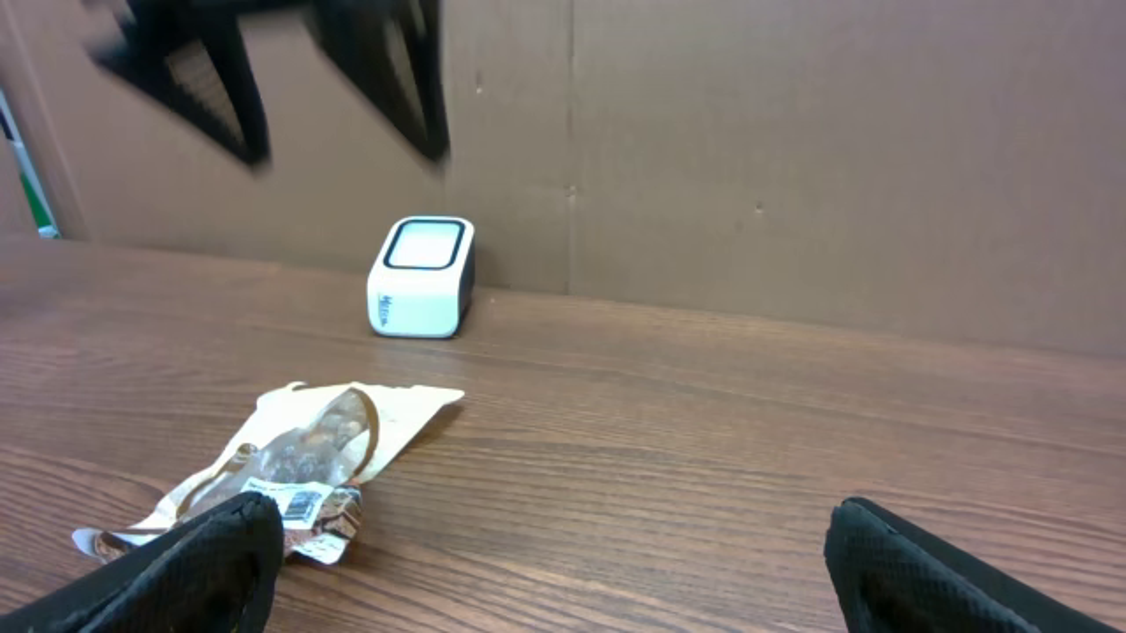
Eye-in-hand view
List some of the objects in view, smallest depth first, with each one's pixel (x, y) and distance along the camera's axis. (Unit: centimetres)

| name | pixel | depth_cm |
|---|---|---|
| crumpled plastic bag | [308, 449] | 37.0 |
| white box | [421, 282] | 54.3 |

